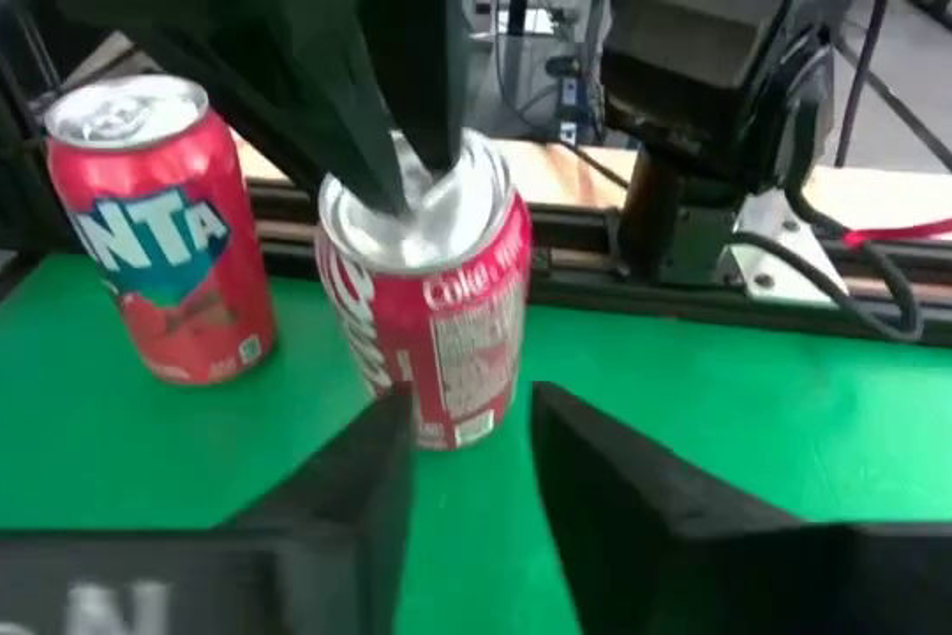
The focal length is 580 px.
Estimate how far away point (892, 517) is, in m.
0.223
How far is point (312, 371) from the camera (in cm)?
27.5
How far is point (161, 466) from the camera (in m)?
0.236
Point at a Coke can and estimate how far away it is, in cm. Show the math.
Location: (452, 318)
Endpoints: (343, 328), (530, 247)
Apparent size = sqrt((530 - 343)**2 + (328 - 247)**2) = 204 px
Actual size ~ 5.9 cm
Distance from the camera = focal length * actual size / apparent size = 580 * 5.9 / 204 = 16.8 cm
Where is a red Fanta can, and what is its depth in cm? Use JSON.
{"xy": [171, 247], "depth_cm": 20.7}
